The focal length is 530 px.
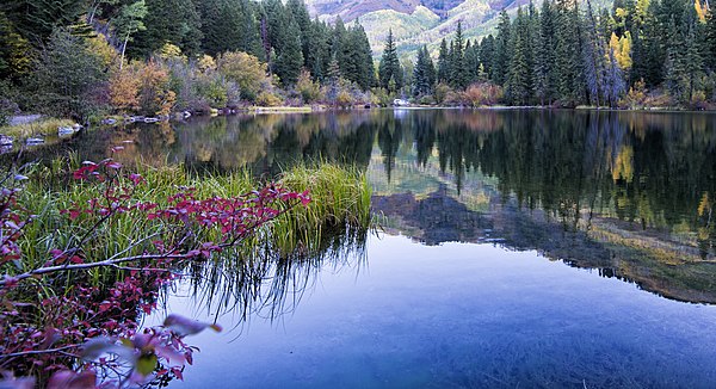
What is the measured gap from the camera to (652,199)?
32.6ft

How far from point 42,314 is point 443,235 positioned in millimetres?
5210

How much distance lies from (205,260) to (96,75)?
25.7 meters

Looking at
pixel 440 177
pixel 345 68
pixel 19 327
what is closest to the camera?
pixel 19 327

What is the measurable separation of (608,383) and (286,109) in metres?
57.2

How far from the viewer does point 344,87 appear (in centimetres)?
7225

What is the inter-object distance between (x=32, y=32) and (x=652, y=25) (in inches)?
2336

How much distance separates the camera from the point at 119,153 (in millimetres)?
15109

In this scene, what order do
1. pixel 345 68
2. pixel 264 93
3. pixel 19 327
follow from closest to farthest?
pixel 19 327, pixel 264 93, pixel 345 68

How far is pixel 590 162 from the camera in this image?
1492 centimetres

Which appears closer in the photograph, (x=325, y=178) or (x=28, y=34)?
(x=325, y=178)

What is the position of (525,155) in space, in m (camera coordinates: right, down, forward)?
(5.27, -1.22, 16.81)

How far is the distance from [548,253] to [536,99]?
214 ft

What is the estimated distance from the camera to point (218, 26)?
6544 cm

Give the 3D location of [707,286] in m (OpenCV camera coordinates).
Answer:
(3.51, 0.93, 5.37)

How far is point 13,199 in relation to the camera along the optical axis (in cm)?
303

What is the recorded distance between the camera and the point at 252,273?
5.73 meters

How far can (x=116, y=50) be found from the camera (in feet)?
121

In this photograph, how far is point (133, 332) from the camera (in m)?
3.46

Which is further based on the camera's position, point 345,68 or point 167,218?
point 345,68

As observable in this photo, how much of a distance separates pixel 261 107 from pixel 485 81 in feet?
112

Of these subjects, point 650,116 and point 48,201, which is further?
point 650,116

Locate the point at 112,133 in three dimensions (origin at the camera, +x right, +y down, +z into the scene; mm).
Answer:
(-10739, -2691, 23422)
